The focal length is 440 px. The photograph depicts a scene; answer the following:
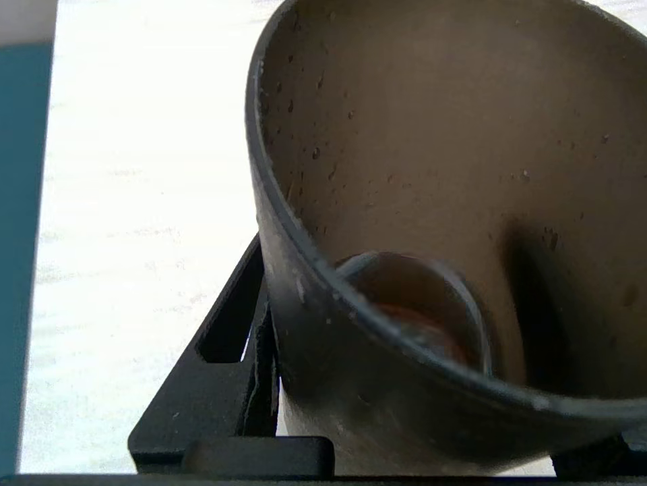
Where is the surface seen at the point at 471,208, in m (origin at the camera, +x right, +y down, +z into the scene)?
(0.042, -0.010, 0.120)

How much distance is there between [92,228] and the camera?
19.4cm

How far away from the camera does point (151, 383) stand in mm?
153

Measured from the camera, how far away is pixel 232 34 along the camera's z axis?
300mm

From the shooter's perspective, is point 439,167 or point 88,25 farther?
point 88,25

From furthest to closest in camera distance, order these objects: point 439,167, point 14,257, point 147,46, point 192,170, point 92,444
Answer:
point 14,257, point 147,46, point 192,170, point 92,444, point 439,167

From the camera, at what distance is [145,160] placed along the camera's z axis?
8.69 inches

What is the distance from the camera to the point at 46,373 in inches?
6.12

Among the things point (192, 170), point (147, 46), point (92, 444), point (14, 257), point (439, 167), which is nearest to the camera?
point (439, 167)

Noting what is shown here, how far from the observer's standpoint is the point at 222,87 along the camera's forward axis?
0.858 feet

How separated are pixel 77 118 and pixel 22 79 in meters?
0.671

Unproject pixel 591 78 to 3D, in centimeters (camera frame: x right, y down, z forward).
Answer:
(5.5, -3.4, 8.6)

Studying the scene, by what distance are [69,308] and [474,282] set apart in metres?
0.147

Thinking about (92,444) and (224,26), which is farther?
(224,26)

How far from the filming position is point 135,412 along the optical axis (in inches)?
5.79

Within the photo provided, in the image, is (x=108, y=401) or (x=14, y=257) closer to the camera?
(x=108, y=401)

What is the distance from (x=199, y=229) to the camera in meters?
0.195

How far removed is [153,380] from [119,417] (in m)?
0.015

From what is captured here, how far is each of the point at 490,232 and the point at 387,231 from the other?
3.2 cm

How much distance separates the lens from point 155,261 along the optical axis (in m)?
0.184

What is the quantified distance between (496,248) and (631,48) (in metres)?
0.057

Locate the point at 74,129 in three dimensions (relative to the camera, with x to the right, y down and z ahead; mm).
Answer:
(-127, -58, 234)
